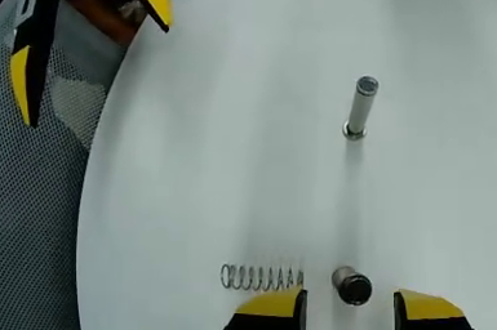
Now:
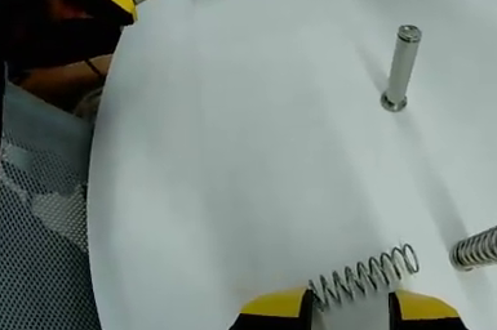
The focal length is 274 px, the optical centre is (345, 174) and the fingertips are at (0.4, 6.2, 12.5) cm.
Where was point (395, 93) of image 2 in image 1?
[354, 125]
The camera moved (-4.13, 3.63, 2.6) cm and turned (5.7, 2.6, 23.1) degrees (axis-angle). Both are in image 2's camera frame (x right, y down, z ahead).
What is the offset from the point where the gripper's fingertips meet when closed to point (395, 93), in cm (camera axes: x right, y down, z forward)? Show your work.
Same point in image 1: (354, 125)
Lens distortion: small
Corrected for the turn = (354, 125) rotated by (-5.7, -2.6, -23.1) degrees = (328, 155)
Shift in x = 328 − 395 = -67 px
Pixels from centre = 328 − 345 = -17 px
Depth = (focal length × move right − pixels from centre × move ahead) ÷ shift = (274 × (-4.13) − (-17) × 2.6) ÷ (-67) = (-1131.62 − (-44.2)) ÷ (-67) = -1087.42 ÷ (-67) = 16.2 cm
Right of the camera ≈ 3.1 cm
Down from the camera ≈ -5.0 cm
Offset = (right, down, depth) − fingertips = (3.1, -5.0, 16.2) − (0.4, 6.2, 12.5) = (2.7, -11.2, 3.7) cm
Between the fingers? no
